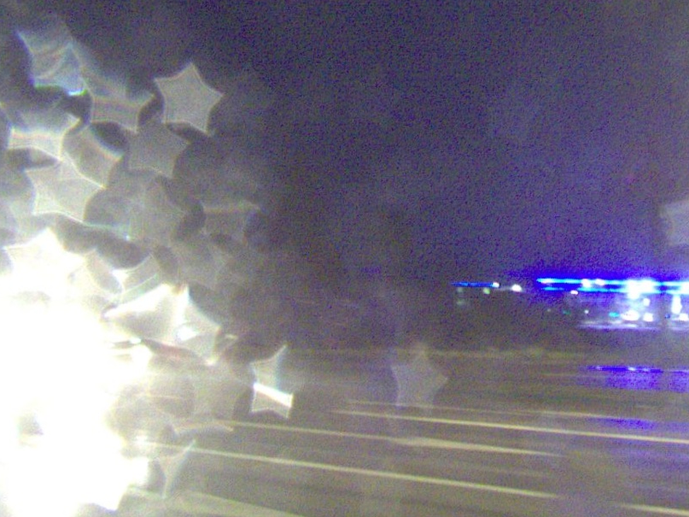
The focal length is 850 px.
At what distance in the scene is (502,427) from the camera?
10009 millimetres

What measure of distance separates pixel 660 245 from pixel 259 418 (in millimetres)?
26950

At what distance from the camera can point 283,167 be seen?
4922cm

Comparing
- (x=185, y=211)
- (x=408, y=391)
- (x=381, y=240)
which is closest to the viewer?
(x=408, y=391)

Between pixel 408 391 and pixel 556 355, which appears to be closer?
pixel 408 391

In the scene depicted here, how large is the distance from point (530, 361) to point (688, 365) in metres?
5.71

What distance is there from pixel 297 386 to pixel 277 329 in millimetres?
21019

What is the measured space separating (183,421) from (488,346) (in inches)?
927

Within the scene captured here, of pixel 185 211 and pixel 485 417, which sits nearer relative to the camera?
pixel 485 417

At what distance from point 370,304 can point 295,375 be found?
17454 mm

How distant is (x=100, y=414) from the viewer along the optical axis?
1195 cm

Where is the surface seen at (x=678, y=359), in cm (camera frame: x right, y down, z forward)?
(1170, 341, 2864)

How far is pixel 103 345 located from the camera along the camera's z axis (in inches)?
495

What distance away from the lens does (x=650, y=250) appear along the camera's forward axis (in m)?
34.7

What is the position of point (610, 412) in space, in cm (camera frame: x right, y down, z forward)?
(403, 226, 1248)

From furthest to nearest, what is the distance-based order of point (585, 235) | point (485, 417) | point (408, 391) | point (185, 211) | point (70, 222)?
point (585, 235) → point (70, 222) → point (185, 211) → point (408, 391) → point (485, 417)

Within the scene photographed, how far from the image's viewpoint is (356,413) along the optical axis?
11478 mm

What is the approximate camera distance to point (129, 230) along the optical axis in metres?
53.3

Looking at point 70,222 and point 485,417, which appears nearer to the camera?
point 485,417

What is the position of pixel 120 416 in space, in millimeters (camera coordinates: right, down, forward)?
(-2904, 2026, 11544)

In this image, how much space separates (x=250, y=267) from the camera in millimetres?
49449

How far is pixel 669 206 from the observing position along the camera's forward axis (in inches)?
1246

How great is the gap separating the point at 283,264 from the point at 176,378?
29.5 m
